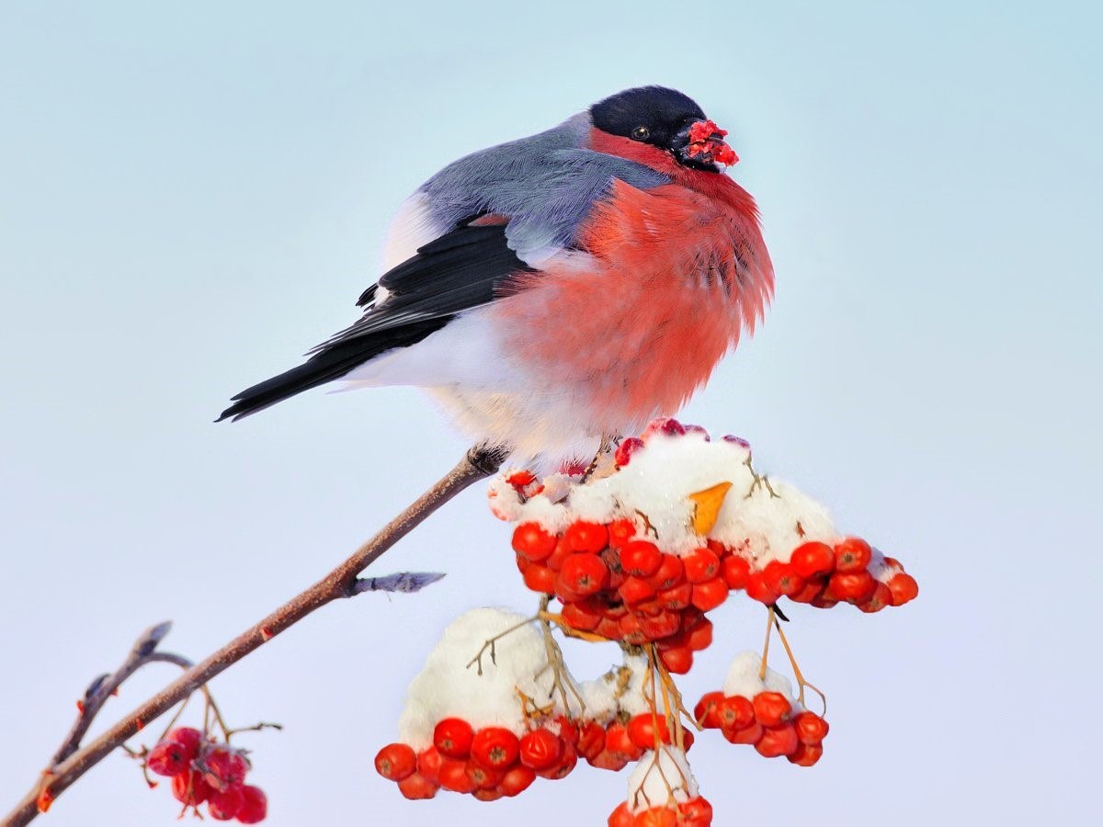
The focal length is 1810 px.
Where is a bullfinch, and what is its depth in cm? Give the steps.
Pixel: (559, 285)
Opposite edges: (220, 417), (749, 197)
Size in pixels = √((749 - 220)² + (417 - 197)²) = 573 px
Real size ≈ 13.5 cm
Depth = focal length × real size / size in pixels = 1810 × 13.5 / 573 = 42.6 cm
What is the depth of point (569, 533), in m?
0.353
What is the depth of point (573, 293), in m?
0.420
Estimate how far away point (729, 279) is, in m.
0.435
